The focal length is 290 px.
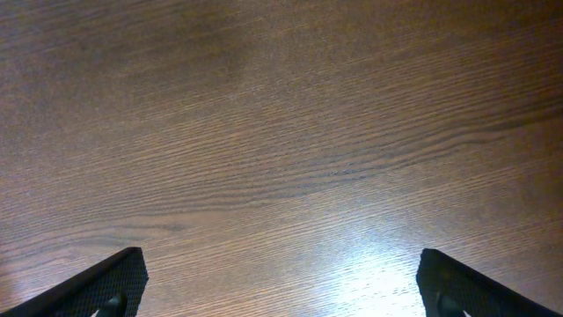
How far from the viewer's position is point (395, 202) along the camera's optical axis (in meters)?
0.244

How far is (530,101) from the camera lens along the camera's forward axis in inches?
9.51

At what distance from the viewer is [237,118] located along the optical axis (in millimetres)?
237

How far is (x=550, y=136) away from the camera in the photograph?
0.244 metres

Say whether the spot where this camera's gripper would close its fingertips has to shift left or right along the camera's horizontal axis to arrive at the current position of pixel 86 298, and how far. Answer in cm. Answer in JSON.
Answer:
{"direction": "left", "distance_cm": 4.6}

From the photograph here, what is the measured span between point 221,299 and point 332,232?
112 millimetres

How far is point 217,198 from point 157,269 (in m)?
0.080

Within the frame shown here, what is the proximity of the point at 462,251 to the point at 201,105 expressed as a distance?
0.257 meters

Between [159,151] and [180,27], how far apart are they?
10.3cm

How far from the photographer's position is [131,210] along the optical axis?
239 mm

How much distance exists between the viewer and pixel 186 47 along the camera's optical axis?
0.233 m

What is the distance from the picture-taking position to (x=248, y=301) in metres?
0.246

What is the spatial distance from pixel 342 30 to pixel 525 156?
191 mm

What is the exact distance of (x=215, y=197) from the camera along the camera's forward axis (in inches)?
9.46

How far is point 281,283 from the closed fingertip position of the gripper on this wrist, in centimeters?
16.8

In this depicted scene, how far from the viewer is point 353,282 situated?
0.810 feet

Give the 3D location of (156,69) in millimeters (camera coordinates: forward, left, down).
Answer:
(233, 101, -72)

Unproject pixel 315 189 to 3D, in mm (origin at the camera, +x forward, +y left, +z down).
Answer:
(242, -31, 27)

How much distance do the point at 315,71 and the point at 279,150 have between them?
71 millimetres

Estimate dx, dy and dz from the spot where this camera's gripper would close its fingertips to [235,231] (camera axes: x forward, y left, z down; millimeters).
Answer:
(147, 37, 28)

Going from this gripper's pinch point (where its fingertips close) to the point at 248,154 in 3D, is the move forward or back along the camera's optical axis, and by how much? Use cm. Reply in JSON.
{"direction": "forward", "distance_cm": 14.4}

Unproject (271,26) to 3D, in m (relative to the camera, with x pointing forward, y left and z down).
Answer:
(0.234, 0.006, -0.107)
